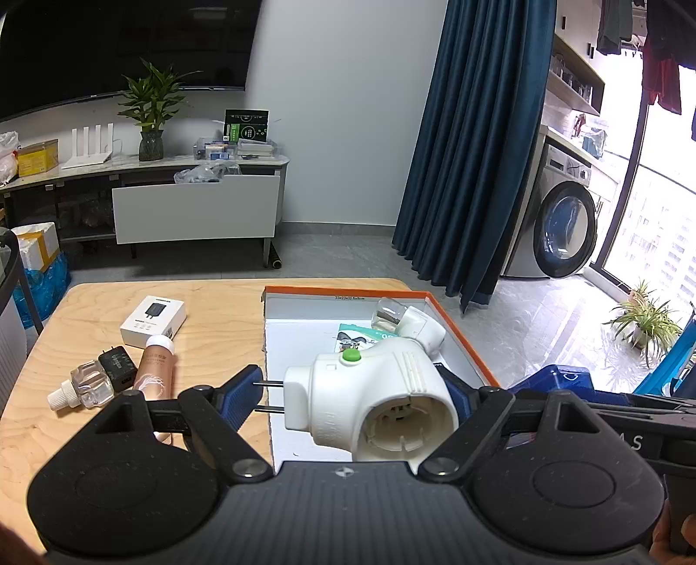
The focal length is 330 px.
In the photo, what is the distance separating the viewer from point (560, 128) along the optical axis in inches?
78.24

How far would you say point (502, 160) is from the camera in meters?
1.048

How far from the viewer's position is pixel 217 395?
103 mm

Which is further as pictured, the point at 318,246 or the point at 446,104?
the point at 318,246

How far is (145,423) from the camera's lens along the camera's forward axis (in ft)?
0.223

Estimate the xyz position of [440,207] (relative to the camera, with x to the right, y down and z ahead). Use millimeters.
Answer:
(416, -395, 1342)

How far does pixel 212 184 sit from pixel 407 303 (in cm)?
84.4

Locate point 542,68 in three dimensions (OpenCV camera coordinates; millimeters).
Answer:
(710, -826, 785)

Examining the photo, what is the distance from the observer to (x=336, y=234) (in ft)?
5.878

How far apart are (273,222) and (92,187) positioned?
76.1cm

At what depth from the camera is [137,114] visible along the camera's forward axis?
90.5cm

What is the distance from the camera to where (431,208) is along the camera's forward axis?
1409mm

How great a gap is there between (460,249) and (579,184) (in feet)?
2.327

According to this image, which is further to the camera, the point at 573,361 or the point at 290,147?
the point at 290,147

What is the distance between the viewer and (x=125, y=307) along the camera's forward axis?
0.379 meters

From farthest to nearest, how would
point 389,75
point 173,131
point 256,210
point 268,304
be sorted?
point 389,75, point 173,131, point 256,210, point 268,304

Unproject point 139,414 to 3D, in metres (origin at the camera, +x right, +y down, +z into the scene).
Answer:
(-0.056, 0.032, 0.071)

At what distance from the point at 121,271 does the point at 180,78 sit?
85.4 centimetres

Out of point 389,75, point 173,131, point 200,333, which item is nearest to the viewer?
point 200,333

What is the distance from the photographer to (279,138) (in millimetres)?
1388

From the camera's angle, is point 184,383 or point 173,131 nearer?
point 184,383

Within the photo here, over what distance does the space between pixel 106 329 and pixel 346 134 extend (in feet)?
4.760

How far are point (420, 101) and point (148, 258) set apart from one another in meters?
1.533
